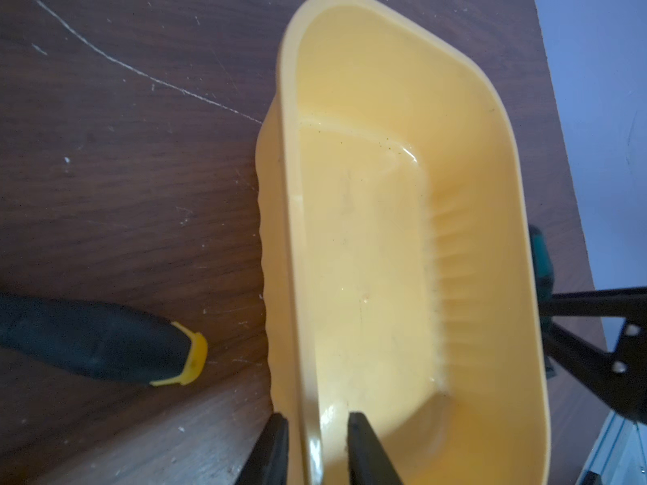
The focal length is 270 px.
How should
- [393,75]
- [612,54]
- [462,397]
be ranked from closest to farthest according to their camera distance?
1. [393,75]
2. [462,397]
3. [612,54]

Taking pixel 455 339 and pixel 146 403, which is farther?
pixel 455 339

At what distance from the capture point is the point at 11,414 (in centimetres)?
8.9

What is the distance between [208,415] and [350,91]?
181mm

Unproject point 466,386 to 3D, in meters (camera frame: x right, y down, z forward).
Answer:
(0.101, 0.096, 0.191)

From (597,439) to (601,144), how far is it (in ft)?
1.275

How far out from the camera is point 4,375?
0.295ft

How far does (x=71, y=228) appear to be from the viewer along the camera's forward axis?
0.107 meters

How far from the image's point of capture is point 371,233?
0.619 ft

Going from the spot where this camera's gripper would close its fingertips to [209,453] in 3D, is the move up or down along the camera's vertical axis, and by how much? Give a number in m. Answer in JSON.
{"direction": "down", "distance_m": 0.035}

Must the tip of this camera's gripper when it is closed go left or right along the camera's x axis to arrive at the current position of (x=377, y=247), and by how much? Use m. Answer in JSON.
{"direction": "right", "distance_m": 0.040}

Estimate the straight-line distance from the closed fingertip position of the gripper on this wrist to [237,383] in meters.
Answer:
0.057

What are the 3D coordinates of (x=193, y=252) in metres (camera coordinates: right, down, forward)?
(-0.063, 0.005, 0.130)

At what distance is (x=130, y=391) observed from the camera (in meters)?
0.108

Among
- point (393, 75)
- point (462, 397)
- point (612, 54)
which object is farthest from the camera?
point (612, 54)

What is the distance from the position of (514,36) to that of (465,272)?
1.133 ft

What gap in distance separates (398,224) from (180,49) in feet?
0.532

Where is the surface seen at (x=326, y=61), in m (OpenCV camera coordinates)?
(0.001, -0.085, 0.144)

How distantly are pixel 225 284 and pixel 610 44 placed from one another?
585mm

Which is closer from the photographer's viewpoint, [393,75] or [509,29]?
[393,75]

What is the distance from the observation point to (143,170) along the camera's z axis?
0.407ft

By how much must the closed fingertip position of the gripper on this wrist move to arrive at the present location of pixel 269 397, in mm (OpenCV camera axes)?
(-26, 20, 46)

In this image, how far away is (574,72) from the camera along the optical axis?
0.430 m

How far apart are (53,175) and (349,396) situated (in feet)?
0.573

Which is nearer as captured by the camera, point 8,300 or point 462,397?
point 8,300

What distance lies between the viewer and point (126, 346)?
9.1cm

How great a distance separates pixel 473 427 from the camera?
178 mm
